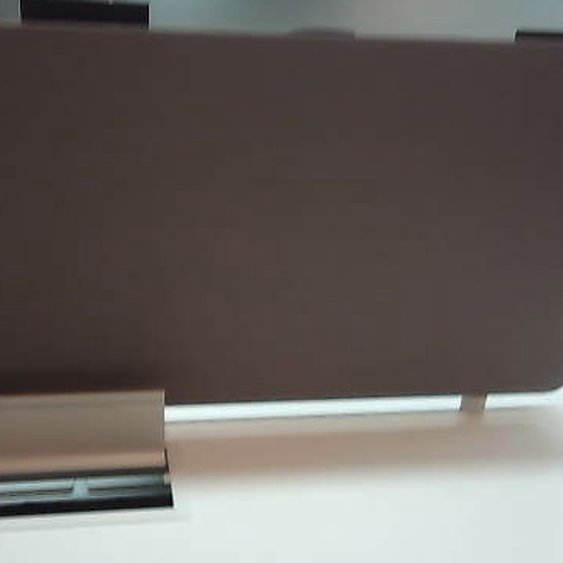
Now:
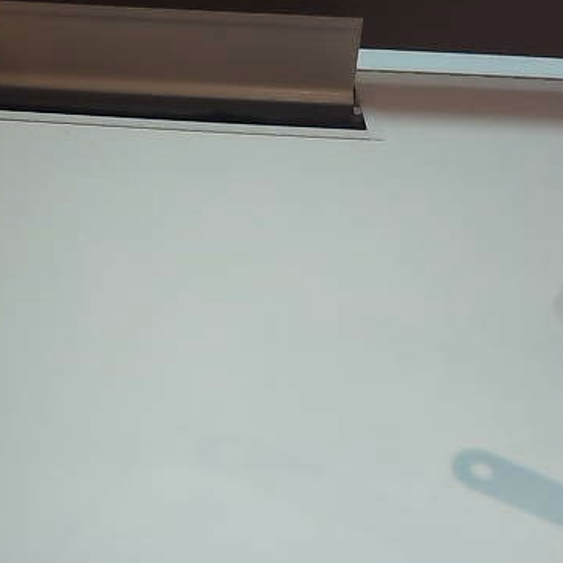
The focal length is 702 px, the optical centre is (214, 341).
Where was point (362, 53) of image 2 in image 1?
[167, 411]
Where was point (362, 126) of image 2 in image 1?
[169, 502]
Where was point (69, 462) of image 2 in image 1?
out of view
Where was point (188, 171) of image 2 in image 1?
out of view
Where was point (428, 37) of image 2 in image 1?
[227, 395]
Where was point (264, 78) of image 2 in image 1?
[79, 447]
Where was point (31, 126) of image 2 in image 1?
out of view
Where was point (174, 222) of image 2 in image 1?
out of view
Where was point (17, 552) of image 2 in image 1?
out of view
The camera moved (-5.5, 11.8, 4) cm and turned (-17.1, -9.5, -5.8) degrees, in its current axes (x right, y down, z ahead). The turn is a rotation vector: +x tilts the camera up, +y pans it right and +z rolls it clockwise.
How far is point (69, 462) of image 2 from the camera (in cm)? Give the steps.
Match in image 1: out of view, so can't triangulate
Depth ≈ 26.7 cm
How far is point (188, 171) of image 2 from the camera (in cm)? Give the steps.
Match in image 1: out of view, so can't triangulate
Depth ≈ 46.6 cm
